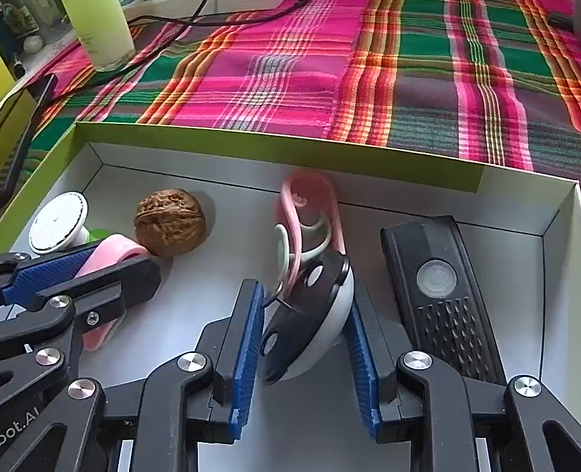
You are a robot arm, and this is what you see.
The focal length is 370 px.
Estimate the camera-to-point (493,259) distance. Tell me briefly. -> About 12.7 centimeters from the camera.
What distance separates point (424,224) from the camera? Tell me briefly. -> Roughly 11.8 centimeters from the viewpoint.
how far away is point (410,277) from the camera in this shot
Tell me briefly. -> Roughly 10.9 centimeters from the viewpoint.
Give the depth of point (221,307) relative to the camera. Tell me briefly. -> Its depth is about 13.9 centimeters.
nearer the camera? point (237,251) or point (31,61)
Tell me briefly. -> Point (237,251) is nearer the lens.
